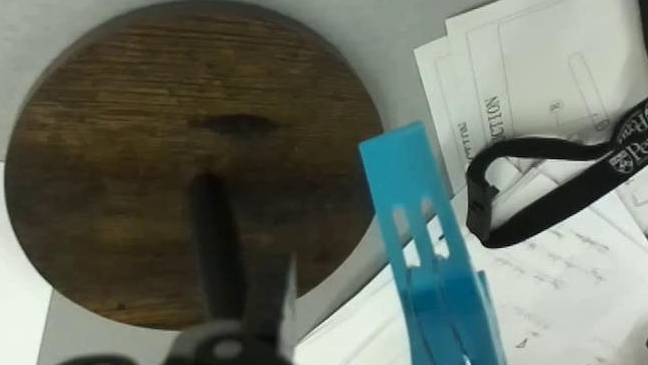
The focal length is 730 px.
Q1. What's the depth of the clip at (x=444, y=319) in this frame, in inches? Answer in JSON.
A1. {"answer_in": 7.8}

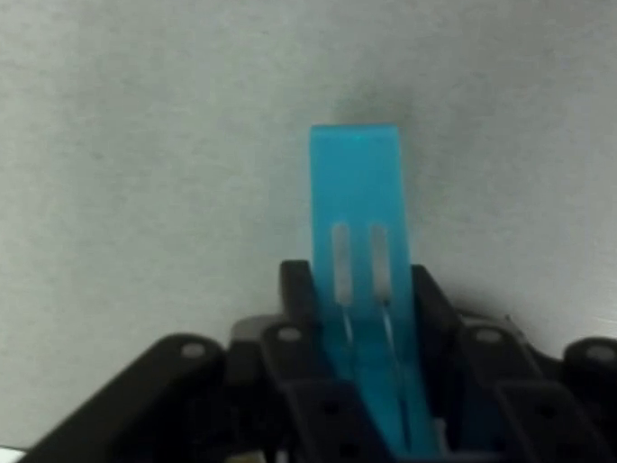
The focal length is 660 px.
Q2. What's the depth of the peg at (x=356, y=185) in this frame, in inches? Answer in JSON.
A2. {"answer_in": 6.2}

